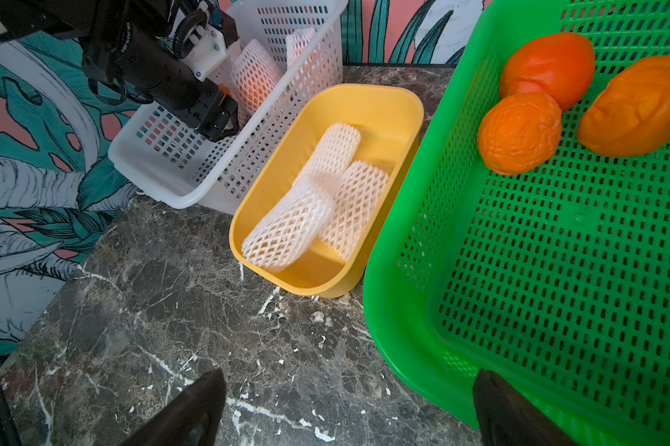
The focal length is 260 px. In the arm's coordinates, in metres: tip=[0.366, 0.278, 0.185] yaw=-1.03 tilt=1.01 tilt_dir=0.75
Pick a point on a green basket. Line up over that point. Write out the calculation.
Green basket: at (579, 278)
Where the gripper would land: (406, 390)
Offset right in the image ≈ 0.157 m
Offset up in the image ≈ 0.081 m
Image right, in the arm's axes = (cos(yaw), sin(yaw)) = (cos(-1.03), sin(-1.03)) = (0.515, -0.857)
Image up, in the arm's axes = (-sin(yaw), cos(yaw)) = (0.857, 0.515)
Move = offset right · image right + offset up · image up = 0.157 · (0.515, -0.857) + 0.081 · (0.857, 0.515) = (0.150, -0.093) m
Target = tip + move = (0.366, 0.278) + (0.150, -0.093) = (0.516, 0.185) m
Length of the move = √(0.150² + (-0.093)²) = 0.176 m
Lined up before moving (within 0.02 m)? 0.176 ≥ 0.02, so no
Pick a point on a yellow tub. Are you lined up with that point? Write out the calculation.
Yellow tub: at (379, 104)
Where the gripper would land: (406, 390)
Offset right in the image ≈ 0.005 m, after correcting for the viewing angle (in raw pixels, the point is left of the landing spot)
Offset up in the image ≈ 0.291 m
Image right, in the arm's axes = (cos(yaw), sin(yaw)) = (cos(-1.03), sin(-1.03)) = (0.515, -0.857)
Image up, in the arm's axes = (-sin(yaw), cos(yaw)) = (0.857, 0.515)
Move = offset right · image right + offset up · image up = 0.005 · (0.515, -0.857) + 0.291 · (0.857, 0.515) = (0.252, 0.146) m
Target = tip + move = (0.366, 0.278) + (0.252, 0.146) = (0.618, 0.424) m
Length of the move = √(0.252² + 0.146²) = 0.291 m
Lined up (within 0.02 m)? 0.291 ≥ 0.02, so no
